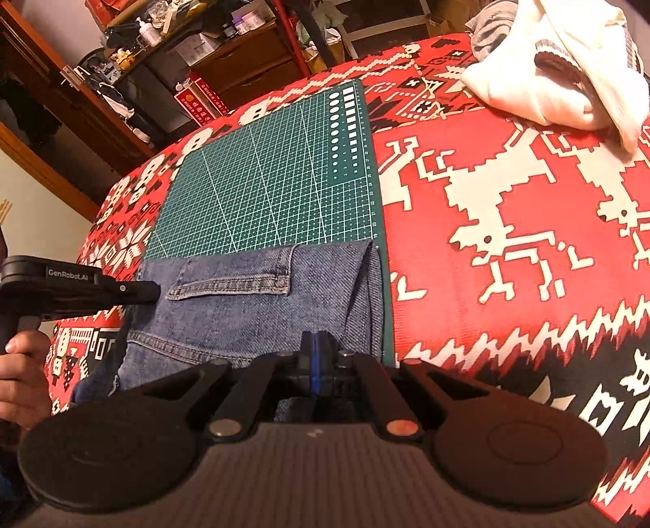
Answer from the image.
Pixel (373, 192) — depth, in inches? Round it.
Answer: 9 inches
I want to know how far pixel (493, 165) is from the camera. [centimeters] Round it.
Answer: 19 centimeters
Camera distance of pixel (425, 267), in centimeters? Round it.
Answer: 18 centimeters
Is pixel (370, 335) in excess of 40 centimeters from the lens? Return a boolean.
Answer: false
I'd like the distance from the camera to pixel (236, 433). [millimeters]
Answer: 53 millimeters
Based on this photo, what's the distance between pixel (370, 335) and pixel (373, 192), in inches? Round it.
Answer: 5 inches
